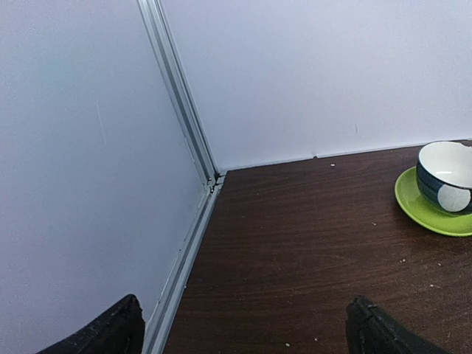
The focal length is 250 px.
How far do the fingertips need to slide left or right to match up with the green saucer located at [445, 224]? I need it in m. 0.247 right
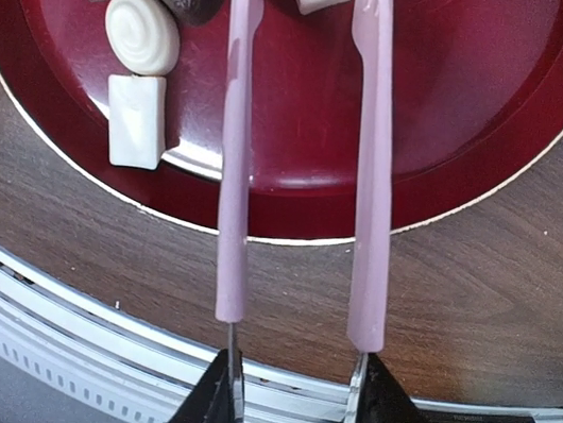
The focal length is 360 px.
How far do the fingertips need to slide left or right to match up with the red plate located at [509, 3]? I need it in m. 0.094 right
